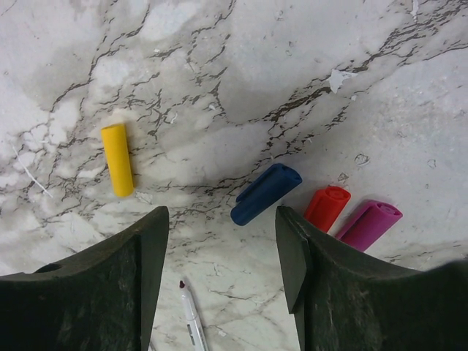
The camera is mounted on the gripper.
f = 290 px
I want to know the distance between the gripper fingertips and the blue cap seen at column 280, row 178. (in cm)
about 3.6 centimetres
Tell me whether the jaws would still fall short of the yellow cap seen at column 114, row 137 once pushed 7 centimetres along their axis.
no
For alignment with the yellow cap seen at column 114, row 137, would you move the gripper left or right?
left
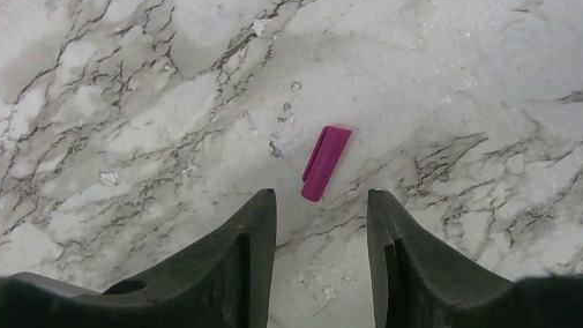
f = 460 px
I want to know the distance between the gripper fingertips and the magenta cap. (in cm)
about 8.7 centimetres
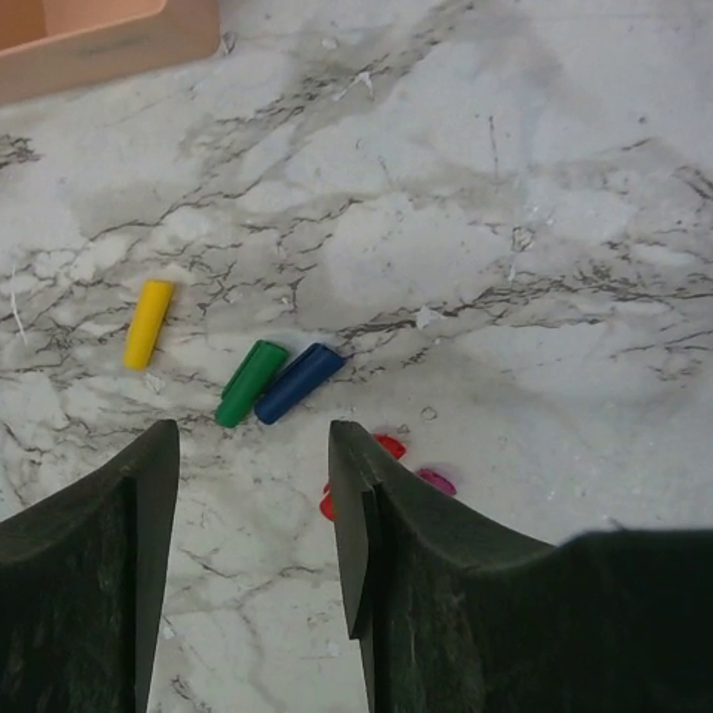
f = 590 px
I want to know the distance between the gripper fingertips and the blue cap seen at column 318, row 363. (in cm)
about 8.3 centimetres
